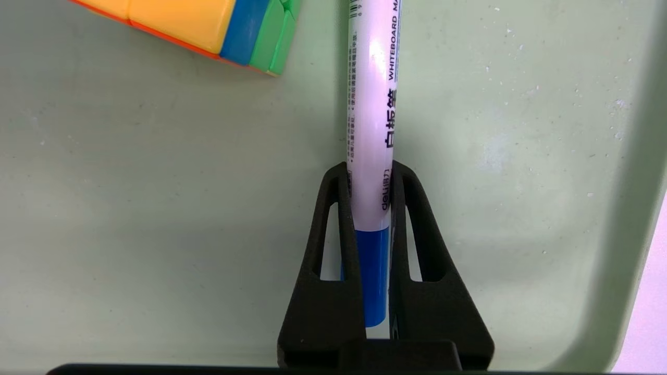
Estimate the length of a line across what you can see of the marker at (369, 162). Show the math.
Actual size ≈ 1.4 cm
Edge pixels: (346, 162), (391, 163)
Apparent size = √((391 - 346)² + (163 - 162)²) = 45 px
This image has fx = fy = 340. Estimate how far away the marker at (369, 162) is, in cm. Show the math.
Distance from the camera = focal length × actual size / apparent size = 340 × 1.4 / 45 = 10.6 cm
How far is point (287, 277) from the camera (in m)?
0.137
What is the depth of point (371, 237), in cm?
11.2
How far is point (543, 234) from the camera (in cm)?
13.3
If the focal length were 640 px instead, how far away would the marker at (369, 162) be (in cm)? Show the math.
Distance from the camera = focal length × actual size / apparent size = 640 × 1.4 / 45 = 19.9 cm
